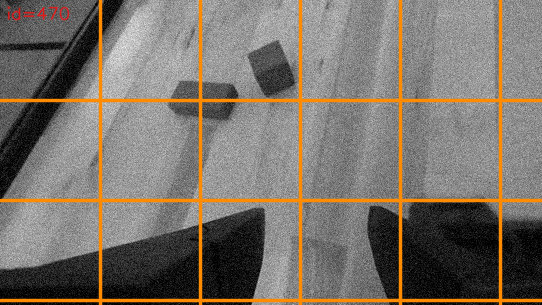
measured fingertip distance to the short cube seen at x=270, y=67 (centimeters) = 17.7
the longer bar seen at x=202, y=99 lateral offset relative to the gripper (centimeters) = left by 8.8
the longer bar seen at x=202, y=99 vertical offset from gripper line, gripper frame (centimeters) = up by 2.2
